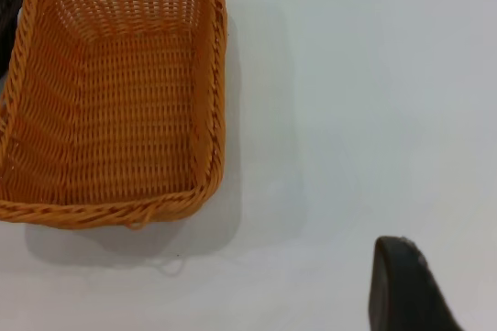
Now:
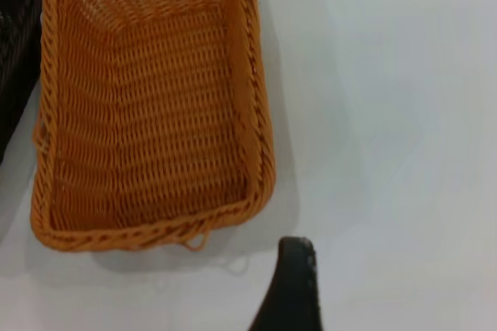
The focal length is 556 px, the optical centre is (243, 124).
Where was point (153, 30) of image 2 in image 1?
[124, 44]
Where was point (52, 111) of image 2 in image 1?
[15, 95]
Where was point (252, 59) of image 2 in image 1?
[216, 71]
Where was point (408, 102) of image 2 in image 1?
[352, 135]
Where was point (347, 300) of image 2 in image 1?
[274, 309]
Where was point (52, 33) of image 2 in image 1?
[28, 26]
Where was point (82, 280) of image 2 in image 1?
[13, 267]
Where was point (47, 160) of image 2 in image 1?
[2, 137]
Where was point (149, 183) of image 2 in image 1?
[98, 181]
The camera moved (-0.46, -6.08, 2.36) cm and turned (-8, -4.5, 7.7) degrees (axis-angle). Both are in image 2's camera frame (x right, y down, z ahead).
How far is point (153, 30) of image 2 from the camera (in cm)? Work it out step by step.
Same point in image 1: (124, 44)
Lens distortion: small
Without the rotation = (124, 44) rotated by (8, 4.5, -7.7) degrees = (151, -21)
Parallax in y = -21 - 30 = -51 px
Pixels from centre = -21 - 124 = -145 px
Depth = (focal length * move down - pixels from centre * move ahead) / parallax = (556 * (-6.08) - (-145) * 2.36) / (-51) = (-3380.48 - (-342.2)) / (-51) = -3038.28 / (-51) = 59.6 cm
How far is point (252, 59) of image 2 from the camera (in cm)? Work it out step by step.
Same point in image 1: (216, 71)
Lens distortion: small
Without the rotation = (216, 71) rotated by (8, 4.5, -7.7) degrees = (247, -7)
Parallax in y = -7 - 59 = -66 px
Pixels from centre = -7 - 124 = -131 px
Depth = (focal length * move down - pixels from centre * move ahead) / parallax = (556 * (-6.08) - (-131) * 2.36) / (-66) = (-3380.48 - (-309.16)) / (-66) = -3071.32 / (-66) = 46.5 cm
